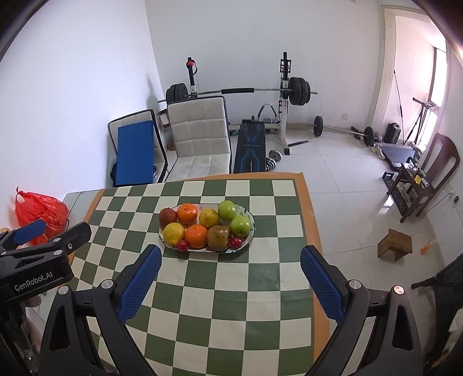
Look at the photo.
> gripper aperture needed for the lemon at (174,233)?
Around 0.055 meters.
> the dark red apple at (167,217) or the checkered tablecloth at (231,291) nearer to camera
The checkered tablecloth.
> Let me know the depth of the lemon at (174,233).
Around 0.432 meters.
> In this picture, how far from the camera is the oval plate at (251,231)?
Around 0.460 meters.
